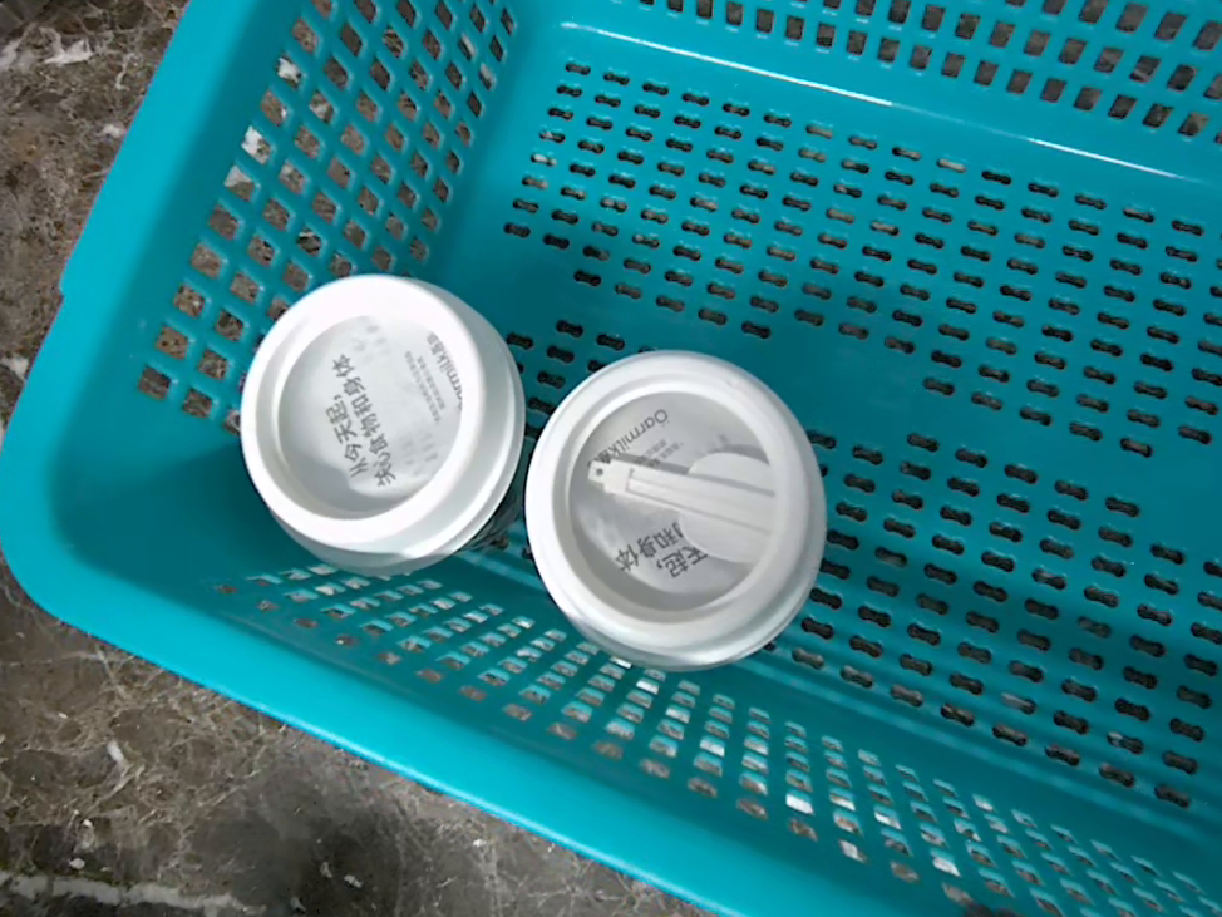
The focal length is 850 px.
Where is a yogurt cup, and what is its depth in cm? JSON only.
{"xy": [384, 379], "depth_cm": 22.1}
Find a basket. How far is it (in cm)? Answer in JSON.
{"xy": [1162, 92], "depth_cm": 25.5}
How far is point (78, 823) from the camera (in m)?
0.278
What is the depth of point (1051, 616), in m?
0.258
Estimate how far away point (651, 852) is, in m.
0.157
